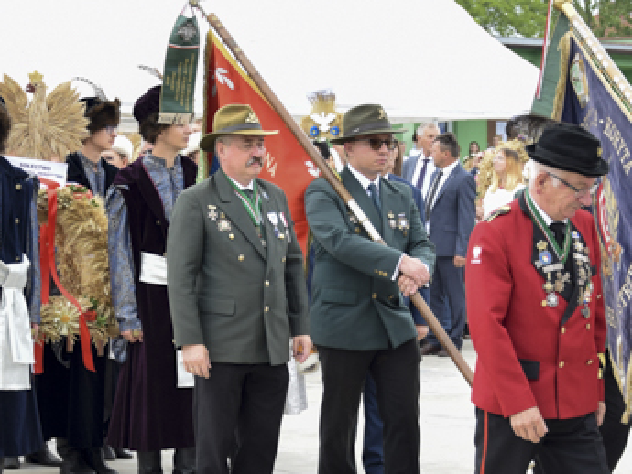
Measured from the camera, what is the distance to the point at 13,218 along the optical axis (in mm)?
8541

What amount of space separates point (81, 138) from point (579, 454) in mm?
5003

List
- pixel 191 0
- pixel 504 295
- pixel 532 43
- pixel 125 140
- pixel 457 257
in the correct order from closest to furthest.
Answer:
pixel 504 295
pixel 191 0
pixel 125 140
pixel 457 257
pixel 532 43

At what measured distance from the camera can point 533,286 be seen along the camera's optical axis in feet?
17.9

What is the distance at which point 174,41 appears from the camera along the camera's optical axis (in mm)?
7953

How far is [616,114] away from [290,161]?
2180 mm

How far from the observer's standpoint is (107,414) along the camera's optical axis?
964 centimetres

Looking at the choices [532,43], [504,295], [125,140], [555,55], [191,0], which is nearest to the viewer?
[504,295]

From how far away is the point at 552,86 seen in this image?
6699 mm

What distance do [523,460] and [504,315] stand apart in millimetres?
522

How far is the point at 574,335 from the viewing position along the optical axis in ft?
18.0

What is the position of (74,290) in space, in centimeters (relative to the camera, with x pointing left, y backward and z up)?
(141, -946, -31)

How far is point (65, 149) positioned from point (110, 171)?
299mm

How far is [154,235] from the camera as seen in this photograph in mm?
8547

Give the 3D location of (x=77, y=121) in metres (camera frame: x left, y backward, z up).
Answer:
(1.42, -9.73, 0.69)

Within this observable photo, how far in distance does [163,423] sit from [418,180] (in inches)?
305

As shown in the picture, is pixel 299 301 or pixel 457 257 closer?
pixel 299 301

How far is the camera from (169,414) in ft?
27.7

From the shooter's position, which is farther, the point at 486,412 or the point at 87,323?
the point at 87,323

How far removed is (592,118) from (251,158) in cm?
158

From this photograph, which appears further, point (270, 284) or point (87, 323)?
point (87, 323)

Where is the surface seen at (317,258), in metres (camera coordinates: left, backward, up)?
(-0.01, -7.54, -0.10)

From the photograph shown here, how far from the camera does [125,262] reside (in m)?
8.53
